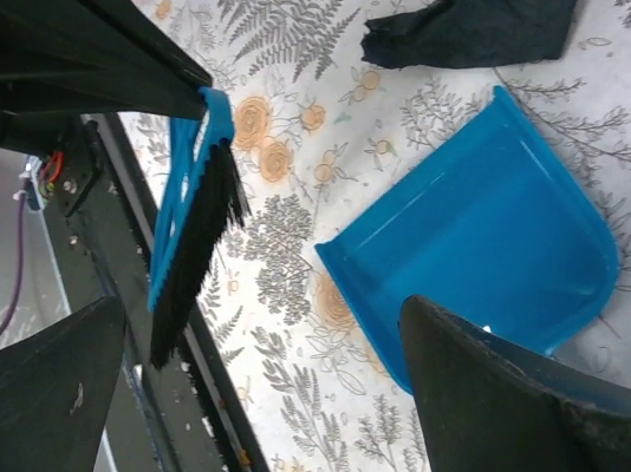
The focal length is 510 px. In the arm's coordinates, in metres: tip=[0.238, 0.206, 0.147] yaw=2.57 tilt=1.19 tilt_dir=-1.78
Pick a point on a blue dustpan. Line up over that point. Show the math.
Blue dustpan: pixel (483, 236)
Going straight down, the gripper lands at: (457, 317)
Error right in the image ≈ 0.016 m
Error up in the image ≈ 0.038 m
Image right, in the arm's axes = (cos(yaw), sin(yaw)) = (cos(2.57), sin(2.57)) = (-0.841, 0.541)
Image up, in the arm's axes = (-sin(yaw), cos(yaw)) = (-0.541, -0.841)
Move = error right × image right + error up × image up = 0.016 × (-0.841, 0.541) + 0.038 × (-0.541, -0.841) = (-0.034, -0.023) m
Target = tip + move = (0.238, 0.206) + (-0.034, -0.023) = (0.204, 0.183) m
Distance to move = √((-0.034)² + (-0.023)²) = 0.041 m
Lined up already (within 0.02 m)? 0.041 ≥ 0.02, so no
